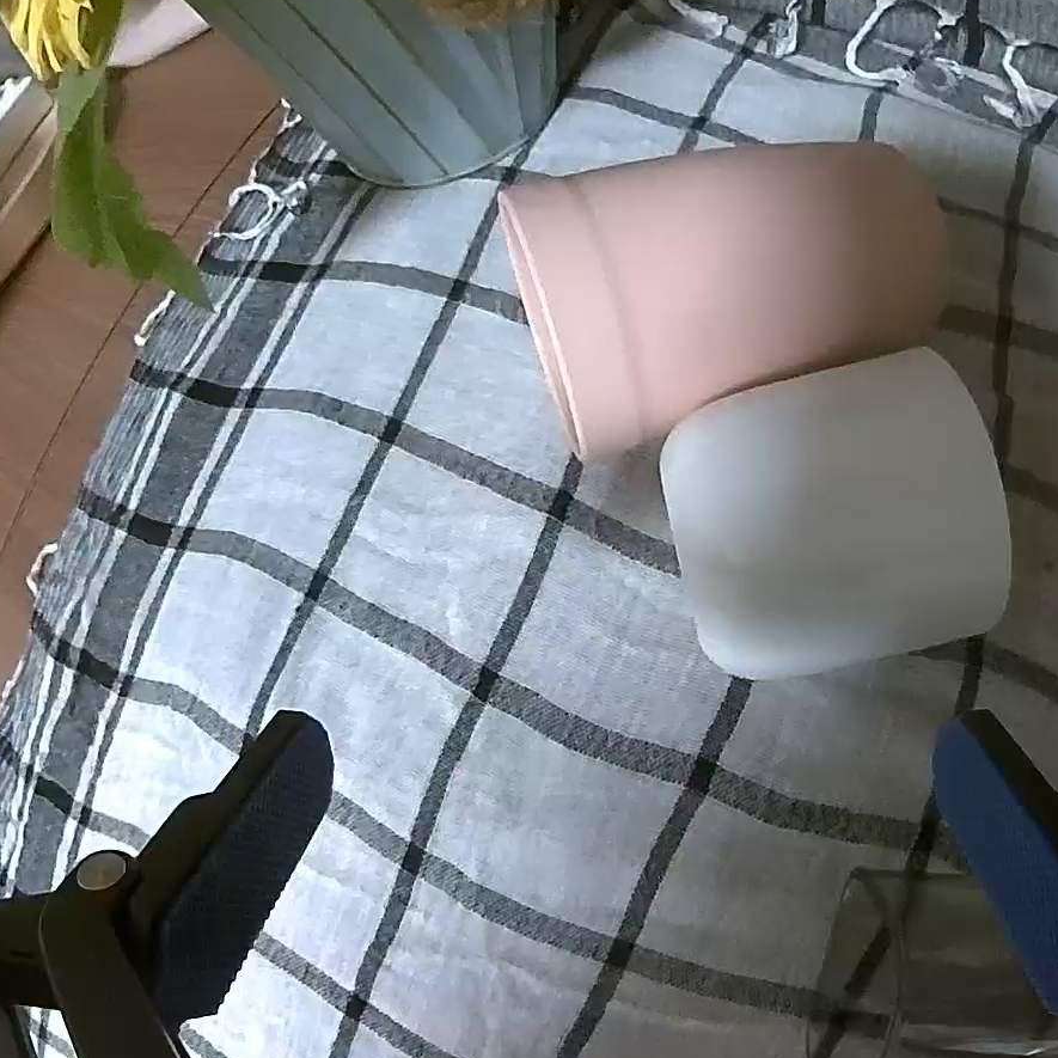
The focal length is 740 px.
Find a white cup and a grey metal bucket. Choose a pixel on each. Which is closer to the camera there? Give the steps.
White cup: at (833, 511), depth ~ 13.5 cm
Grey metal bucket: at (391, 20), depth ~ 17.1 cm
Comparison: 13.5 < 17.1
Closer to the camera: white cup
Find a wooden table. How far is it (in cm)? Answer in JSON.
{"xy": [32, 367], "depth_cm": 26.4}
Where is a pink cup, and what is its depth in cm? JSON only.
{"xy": [726, 283], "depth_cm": 15.4}
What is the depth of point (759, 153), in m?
0.165
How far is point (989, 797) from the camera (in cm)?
8.5
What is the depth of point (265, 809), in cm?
8.2
